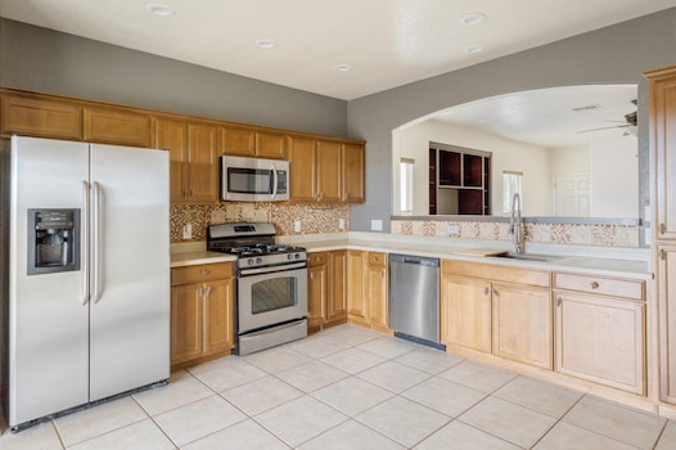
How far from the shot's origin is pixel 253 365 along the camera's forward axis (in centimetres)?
347

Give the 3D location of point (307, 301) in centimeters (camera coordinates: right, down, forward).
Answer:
(-30, 77, 419)

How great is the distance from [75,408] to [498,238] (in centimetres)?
360

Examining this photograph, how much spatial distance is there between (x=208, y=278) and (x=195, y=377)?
0.77 meters

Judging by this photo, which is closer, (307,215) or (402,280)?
(402,280)

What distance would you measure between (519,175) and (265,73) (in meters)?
5.91

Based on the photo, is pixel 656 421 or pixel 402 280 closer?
pixel 656 421

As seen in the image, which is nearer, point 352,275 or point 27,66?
point 27,66

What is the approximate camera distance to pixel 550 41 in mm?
3362

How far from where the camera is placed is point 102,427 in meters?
2.53

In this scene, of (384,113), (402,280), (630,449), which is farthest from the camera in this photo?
(384,113)

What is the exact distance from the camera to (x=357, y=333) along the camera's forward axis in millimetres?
4312

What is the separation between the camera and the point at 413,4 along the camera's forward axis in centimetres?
275

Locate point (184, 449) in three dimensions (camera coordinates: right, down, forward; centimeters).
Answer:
(-83, 122, 229)

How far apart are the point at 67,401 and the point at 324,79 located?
3548mm

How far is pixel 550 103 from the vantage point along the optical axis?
17.7 ft

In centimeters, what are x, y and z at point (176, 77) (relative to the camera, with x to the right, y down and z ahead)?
(-150, -137, 385)

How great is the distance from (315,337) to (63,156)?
2.68 metres

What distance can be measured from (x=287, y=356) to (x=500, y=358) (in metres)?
1.79

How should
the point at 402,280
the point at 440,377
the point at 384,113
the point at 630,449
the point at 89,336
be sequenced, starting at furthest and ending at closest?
the point at 384,113 → the point at 402,280 → the point at 440,377 → the point at 89,336 → the point at 630,449

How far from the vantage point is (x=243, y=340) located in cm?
365

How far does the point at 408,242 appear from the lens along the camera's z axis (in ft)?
15.4

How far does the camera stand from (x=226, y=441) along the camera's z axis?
93.0 inches
